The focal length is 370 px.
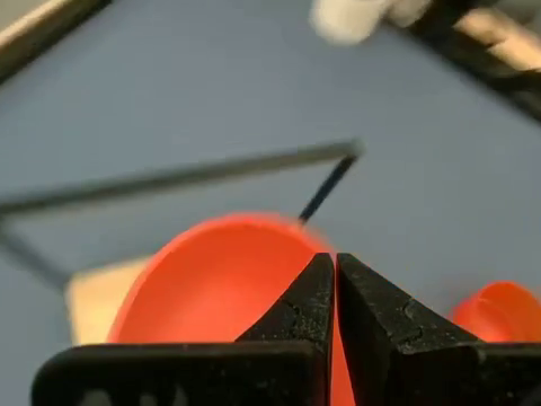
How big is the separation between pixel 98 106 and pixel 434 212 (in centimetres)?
39.4

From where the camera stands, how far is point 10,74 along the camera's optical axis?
37.7 cm

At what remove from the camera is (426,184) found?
0.449 m

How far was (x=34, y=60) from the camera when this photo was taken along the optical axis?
0.391 m

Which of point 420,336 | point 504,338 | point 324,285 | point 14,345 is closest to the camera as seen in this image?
point 420,336

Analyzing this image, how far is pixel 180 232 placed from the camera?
0.350 metres

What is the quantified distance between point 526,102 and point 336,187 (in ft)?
1.292

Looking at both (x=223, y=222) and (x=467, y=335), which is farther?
(x=223, y=222)

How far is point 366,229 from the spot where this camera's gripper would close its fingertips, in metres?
0.302

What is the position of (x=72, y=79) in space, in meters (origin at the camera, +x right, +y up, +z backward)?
(-0.202, 0.127, -0.392)

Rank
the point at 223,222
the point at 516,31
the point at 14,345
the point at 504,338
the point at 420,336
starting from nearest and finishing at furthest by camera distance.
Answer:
1. the point at 420,336
2. the point at 223,222
3. the point at 14,345
4. the point at 504,338
5. the point at 516,31

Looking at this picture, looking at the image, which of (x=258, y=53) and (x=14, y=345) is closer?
(x=14, y=345)

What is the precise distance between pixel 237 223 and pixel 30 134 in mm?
265

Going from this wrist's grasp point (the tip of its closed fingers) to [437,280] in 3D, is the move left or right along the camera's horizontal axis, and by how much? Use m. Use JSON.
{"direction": "right", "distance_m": 0.168}

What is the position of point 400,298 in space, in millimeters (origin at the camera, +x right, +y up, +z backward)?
(27, -20, -73)

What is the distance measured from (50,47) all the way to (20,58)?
31 mm

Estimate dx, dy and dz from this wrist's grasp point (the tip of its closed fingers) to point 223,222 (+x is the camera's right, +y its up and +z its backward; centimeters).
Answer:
(-4.4, 0.9, -9.2)

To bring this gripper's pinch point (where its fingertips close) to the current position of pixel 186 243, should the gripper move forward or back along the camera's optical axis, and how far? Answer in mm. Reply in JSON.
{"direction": "forward", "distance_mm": 75}

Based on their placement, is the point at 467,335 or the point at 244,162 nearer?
the point at 467,335

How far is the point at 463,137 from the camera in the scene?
505 mm

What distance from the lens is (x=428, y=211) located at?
430 mm

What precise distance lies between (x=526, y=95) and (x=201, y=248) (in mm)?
614

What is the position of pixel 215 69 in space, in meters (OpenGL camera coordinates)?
(-0.064, 0.158, -0.441)

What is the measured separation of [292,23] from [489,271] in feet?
1.366

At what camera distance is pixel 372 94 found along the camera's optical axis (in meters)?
0.490

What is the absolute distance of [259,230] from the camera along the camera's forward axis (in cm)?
21.3

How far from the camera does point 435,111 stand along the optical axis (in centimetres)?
51.0
